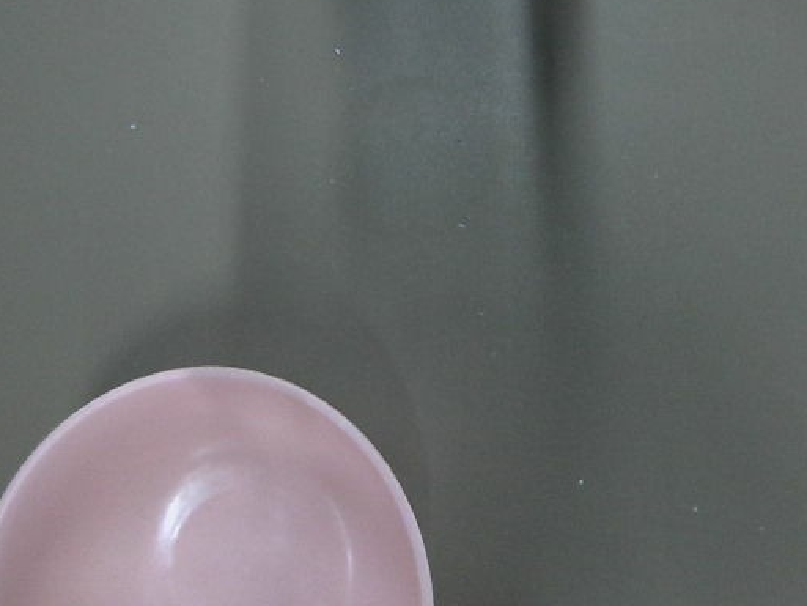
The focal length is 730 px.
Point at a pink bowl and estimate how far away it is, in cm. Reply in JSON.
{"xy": [203, 487], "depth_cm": 26.5}
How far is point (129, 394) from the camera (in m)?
0.234
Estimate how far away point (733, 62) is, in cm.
29.2
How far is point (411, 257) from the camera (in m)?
0.283
